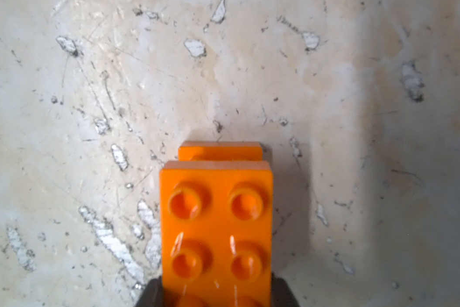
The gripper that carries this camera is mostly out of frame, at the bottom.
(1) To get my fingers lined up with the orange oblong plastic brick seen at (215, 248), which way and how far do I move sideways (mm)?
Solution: 2 to the right
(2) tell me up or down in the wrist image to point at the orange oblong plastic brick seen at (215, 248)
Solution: up
